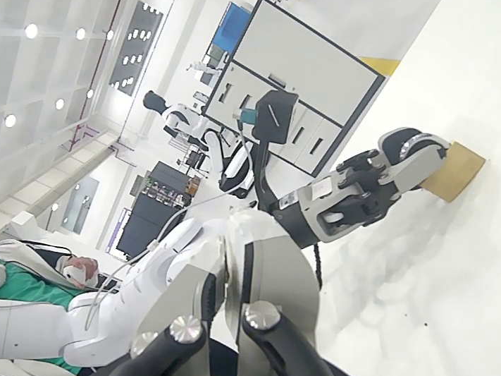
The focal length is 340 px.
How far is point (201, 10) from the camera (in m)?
5.58
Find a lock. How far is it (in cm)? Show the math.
Location: (459, 173)
Edges: (436, 196), (470, 150)
Size in pixels = √((470 − 436)² + (196 − 150)²) = 57 px
Physical size ≈ 4.5 cm
Depth = focal length × physical size ÷ size in pixels = 340 × 4.5 ÷ 57 = 26.8 cm
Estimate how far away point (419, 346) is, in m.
0.26
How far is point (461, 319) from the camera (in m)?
0.23
